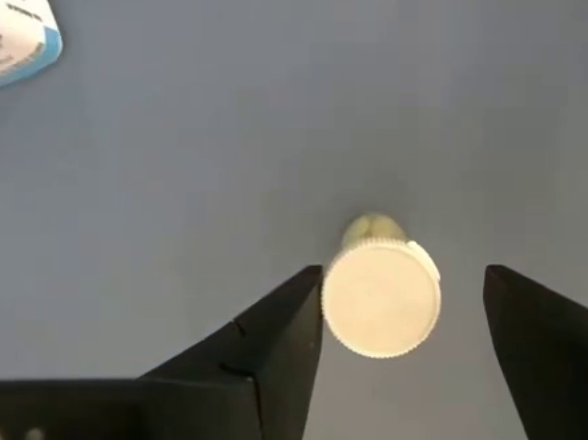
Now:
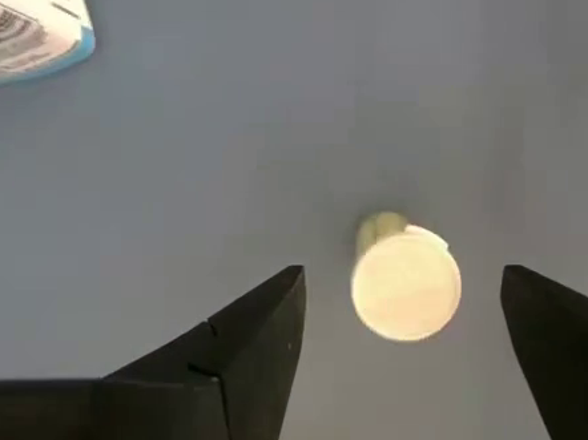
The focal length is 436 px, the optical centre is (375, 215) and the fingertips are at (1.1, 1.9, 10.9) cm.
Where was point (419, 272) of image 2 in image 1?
[396, 282]
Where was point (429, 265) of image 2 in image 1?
[405, 274]
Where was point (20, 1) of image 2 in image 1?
out of view
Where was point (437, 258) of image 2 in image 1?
[414, 267]
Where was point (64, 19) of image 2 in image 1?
[23, 21]
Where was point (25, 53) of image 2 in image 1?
out of view
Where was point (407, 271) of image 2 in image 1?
[383, 281]
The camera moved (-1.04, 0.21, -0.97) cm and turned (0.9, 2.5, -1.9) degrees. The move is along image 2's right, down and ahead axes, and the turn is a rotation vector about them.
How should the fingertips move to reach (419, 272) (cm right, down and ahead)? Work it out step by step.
Match in image 1: (396, 282)
Lens distortion: small
Without the rotation = (396, 282) rotated by (-0.9, -2.5, 1.9) degrees = (375, 289)
Shift in x = 375 - 419 = -44 px
Pixels from centre = 375 - 375 = 0 px
Depth = (focal length × move right - pixels from centre × move ahead) / shift = (436 × (-1.04) - 0 × (-0.97)) / (-44) = (-453.44 - 0) / (-44) = -453.44 / (-44) = 10.3 cm
Right of the camera = (x - centre x) × depth / focal length = (419 - 375) × 10.3 / 436 = 1.0 cm
Down from the camera = (y - centre y) × depth / focal length = (272 - 215) × 10.3 / 436 = 1.3 cm
From the fingertips = (right, down, depth) - fingertips = (1.0, 1.3, 10.3) - (1.1, 1.9, 10.9) = (-0.1, -0.6, -0.6) cm
If I closed now, would that point be between the fingertips? yes
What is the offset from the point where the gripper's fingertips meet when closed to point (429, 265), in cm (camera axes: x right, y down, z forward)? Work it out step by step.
Match in image 1: (405, 274)
Lens distortion: small
Without the rotation = (405, 274) rotated by (-0.9, -2.5, 1.9) degrees = (384, 282)
Shift in x = 384 - 429 = -45 px
Pixels from centre = 384 - 375 = 9 px
Depth = (focal length × move right - pixels from centre × move ahead) / shift = (436 × (-1.04) - 9 × (-0.97)) / (-45) = (-453.44 - (-8.73)) / (-45) = -444.71 / (-45) = 9.9 cm
Right of the camera = (x - centre x) × depth / focal length = (429 - 375) × 9.9 / 436 = 1.2 cm
Down from the camera = (y - centre y) × depth / focal length = (265 - 215) × 9.9 / 436 = 1.1 cm
From the fingertips = (right, down, depth) - fingertips = (1.2, 1.1, 9.9) - (1.1, 1.9, 10.9) = (0.1, -0.8, -1.0) cm
If I closed now, would that point be between the fingertips? maybe
